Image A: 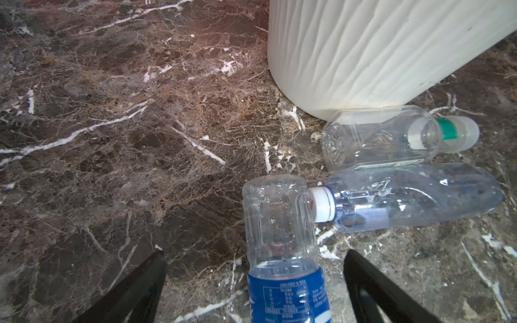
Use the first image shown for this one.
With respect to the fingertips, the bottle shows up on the right side of the frame.
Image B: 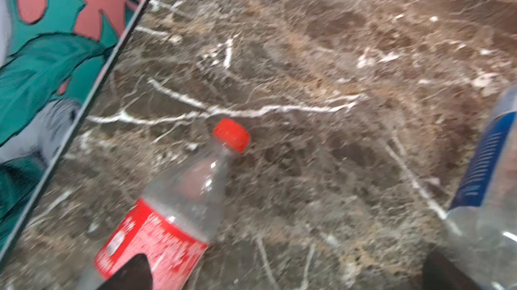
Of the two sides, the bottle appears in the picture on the left.
